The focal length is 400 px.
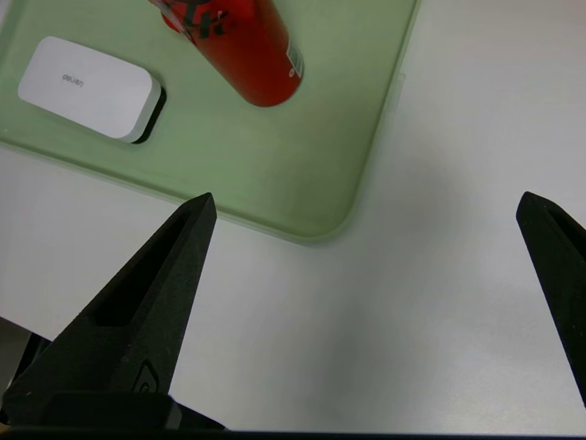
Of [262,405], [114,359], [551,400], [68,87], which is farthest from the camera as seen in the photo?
[68,87]

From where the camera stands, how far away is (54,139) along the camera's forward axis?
375mm

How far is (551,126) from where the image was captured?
246mm

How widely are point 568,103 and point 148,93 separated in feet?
0.994

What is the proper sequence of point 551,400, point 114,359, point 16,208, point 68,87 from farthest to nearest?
point 16,208
point 68,87
point 551,400
point 114,359

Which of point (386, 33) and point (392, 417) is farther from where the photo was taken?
point (386, 33)

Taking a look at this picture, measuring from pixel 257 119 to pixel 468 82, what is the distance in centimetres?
15.8

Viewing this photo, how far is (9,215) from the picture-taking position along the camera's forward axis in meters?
0.381

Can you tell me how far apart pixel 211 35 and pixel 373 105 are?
123 millimetres

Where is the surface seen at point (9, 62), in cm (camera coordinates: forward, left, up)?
(40.6, 27.0, 15.1)

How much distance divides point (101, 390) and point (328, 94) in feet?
0.884

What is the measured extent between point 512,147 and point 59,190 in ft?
1.214

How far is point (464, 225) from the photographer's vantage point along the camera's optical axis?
25.5 cm

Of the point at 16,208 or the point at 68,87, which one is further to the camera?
the point at 16,208

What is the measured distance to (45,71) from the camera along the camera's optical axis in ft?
1.141

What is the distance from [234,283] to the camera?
30.1 centimetres

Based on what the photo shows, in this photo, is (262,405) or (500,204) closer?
(500,204)

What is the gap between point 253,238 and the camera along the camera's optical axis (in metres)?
0.302

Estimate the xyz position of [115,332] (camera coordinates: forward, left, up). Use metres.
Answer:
(0.074, 0.032, -0.020)

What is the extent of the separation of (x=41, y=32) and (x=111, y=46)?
0.278 ft

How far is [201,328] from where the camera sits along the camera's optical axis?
30.5 cm

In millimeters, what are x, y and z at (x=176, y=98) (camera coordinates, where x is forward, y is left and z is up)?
(340, 96, 101)

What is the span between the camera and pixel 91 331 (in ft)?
0.243
